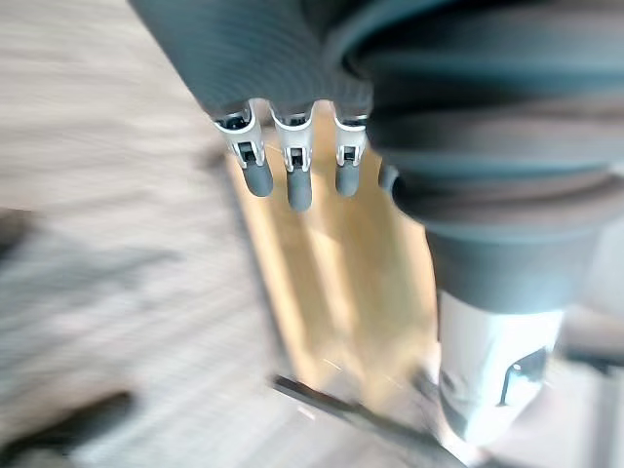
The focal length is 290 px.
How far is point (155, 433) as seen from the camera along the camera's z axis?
0.524m

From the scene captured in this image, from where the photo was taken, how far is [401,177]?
8.7cm

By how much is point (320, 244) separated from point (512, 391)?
0.337m

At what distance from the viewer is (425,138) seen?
0.062 metres

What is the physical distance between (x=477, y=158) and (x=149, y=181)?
0.615m

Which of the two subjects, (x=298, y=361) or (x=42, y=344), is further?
(x=298, y=361)

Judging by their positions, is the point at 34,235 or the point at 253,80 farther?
the point at 34,235

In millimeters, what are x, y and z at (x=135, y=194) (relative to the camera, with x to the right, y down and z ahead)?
(-337, -89, 535)

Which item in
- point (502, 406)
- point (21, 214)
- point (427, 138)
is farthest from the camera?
point (21, 214)

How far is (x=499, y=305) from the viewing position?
0.352 ft

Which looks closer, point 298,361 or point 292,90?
point 292,90

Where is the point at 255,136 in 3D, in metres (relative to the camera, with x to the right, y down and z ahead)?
(-0.029, -0.049, 0.134)

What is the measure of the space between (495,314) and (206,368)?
611mm

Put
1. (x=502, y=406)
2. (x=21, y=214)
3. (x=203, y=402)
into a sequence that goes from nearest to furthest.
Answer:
(x=502, y=406)
(x=21, y=214)
(x=203, y=402)

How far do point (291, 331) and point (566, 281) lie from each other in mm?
587

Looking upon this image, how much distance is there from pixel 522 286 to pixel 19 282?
0.601m

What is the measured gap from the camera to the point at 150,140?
0.559 metres

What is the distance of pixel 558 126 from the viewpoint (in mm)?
54

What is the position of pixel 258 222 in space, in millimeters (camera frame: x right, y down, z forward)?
(-124, -41, 592)

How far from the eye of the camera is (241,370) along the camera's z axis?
64.7cm

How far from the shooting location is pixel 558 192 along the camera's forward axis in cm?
7.0

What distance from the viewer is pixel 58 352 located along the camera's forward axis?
446 mm

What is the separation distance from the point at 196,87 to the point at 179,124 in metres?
0.618
